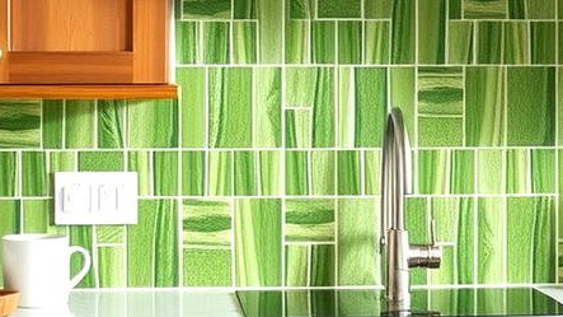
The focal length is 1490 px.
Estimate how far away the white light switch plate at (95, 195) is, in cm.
329.5
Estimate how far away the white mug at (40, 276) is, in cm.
303.5
